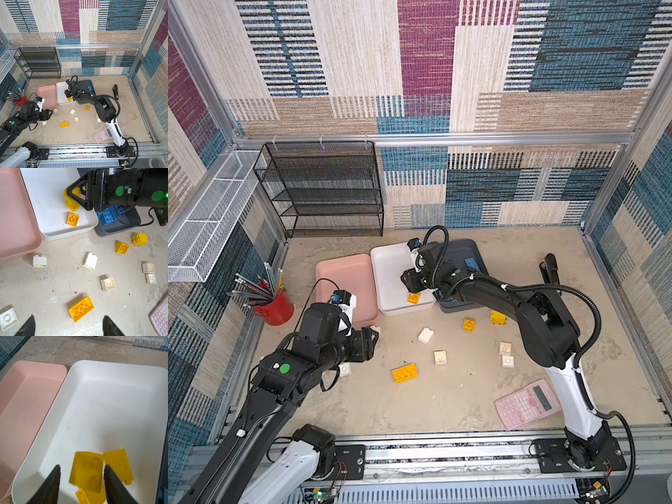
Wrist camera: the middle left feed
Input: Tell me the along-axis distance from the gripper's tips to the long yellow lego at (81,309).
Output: 128 mm
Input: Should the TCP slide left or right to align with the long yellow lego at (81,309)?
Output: Right
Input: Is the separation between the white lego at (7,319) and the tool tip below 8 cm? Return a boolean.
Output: False
